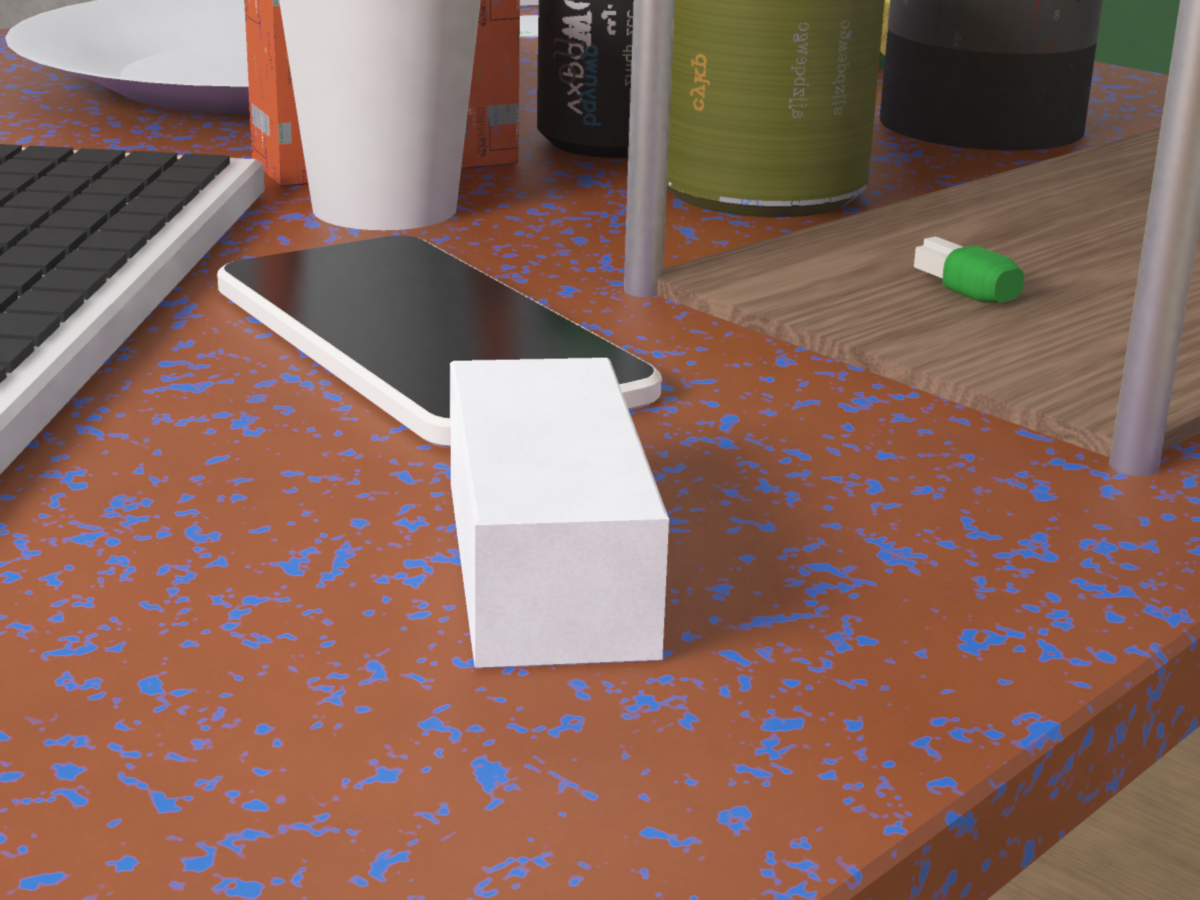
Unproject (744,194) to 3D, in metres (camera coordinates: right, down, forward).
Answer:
(0.051, -0.091, 0.651)

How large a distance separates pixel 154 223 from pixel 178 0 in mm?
370

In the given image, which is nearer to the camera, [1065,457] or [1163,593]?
[1163,593]

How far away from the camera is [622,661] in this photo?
0.37 metres

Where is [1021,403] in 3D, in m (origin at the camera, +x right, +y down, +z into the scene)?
(0.112, -0.012, 0.488)

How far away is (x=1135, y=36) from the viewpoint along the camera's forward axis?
112.75 inches

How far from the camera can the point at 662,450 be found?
467mm

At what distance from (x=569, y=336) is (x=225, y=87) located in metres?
0.28

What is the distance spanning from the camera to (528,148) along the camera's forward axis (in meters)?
0.74

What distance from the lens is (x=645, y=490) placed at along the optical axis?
1.202 feet

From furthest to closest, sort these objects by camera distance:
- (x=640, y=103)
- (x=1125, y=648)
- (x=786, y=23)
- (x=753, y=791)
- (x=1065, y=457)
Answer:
1. (x=786, y=23)
2. (x=640, y=103)
3. (x=1065, y=457)
4. (x=1125, y=648)
5. (x=753, y=791)

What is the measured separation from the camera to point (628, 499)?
0.36 m

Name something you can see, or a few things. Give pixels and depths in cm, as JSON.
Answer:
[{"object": "phone", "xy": [412, 323], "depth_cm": 52.4}]

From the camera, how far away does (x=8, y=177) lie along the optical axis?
61.8cm

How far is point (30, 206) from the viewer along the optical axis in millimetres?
589

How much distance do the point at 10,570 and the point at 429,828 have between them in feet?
0.44

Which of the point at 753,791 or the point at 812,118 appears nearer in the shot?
the point at 753,791

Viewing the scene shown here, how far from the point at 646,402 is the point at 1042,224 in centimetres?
21.8
